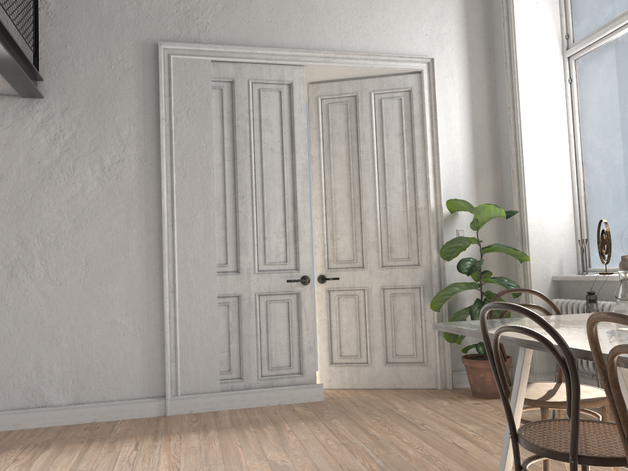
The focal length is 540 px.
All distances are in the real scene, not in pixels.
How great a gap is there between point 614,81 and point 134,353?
170 inches

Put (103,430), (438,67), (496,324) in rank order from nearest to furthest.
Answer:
1. (496,324)
2. (103,430)
3. (438,67)

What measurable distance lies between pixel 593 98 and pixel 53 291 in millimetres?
4572

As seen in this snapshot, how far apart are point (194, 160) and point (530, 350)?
3.06 m

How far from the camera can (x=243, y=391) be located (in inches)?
169

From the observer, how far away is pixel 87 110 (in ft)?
13.8

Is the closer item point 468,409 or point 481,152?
point 468,409

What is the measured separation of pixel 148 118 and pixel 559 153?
137 inches

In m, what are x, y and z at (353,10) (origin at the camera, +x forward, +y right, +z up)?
(4.77, 0.35, 2.02)

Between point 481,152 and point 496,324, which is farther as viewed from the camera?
point 481,152

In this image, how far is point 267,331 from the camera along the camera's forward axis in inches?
175

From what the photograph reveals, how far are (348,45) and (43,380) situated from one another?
3.64 meters

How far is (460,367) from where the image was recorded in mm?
4765

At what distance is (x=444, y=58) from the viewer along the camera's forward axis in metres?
4.94

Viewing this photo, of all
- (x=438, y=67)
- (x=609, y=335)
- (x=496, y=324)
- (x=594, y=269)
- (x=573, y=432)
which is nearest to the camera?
(x=573, y=432)

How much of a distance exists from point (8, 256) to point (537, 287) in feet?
13.7

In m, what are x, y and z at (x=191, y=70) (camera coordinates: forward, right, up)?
(4.41, -0.99, 1.38)

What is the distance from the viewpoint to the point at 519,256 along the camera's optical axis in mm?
4437

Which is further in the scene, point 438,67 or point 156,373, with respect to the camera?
point 438,67

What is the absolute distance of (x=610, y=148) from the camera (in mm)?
4353

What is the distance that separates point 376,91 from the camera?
16.2ft

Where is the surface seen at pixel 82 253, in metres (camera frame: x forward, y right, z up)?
(4.13, -1.76, -0.10)

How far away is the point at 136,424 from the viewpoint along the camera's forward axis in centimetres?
394
